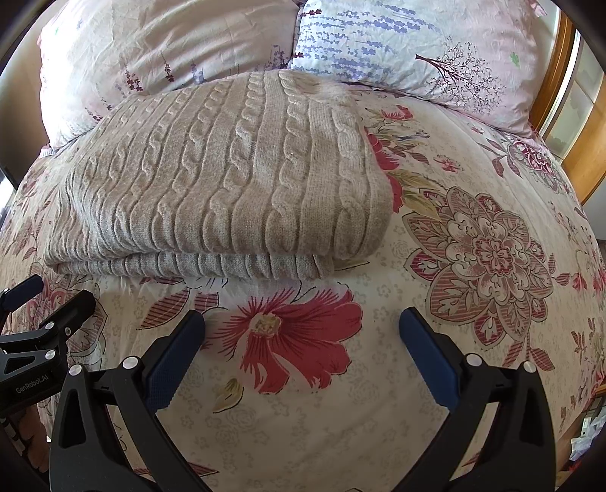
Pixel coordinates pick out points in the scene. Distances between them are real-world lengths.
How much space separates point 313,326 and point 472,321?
93 mm

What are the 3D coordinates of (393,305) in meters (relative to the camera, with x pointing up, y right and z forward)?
(-0.030, 0.046, 0.109)

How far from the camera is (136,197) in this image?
0.094 meters

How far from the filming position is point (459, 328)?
0.101 meters

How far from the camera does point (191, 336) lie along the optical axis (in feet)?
0.290

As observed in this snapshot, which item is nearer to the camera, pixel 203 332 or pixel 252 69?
pixel 203 332

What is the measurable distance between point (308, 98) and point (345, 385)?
0.170m

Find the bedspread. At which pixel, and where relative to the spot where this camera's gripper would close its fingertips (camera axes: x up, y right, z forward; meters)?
(492, 245), offset (0.037, 0.138, 0.000)

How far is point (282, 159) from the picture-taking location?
109 mm

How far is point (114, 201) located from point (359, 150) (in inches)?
5.14

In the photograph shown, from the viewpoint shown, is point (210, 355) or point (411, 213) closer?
point (210, 355)

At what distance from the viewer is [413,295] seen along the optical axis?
0.369 feet

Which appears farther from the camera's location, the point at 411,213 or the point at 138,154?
the point at 411,213

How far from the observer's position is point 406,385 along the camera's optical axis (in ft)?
0.282

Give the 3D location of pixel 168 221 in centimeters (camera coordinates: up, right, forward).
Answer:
(1.1, -5.6, 8.6)

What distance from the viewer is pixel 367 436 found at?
0.074 m

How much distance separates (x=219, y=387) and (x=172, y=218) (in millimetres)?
78

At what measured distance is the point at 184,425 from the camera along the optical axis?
0.075 metres
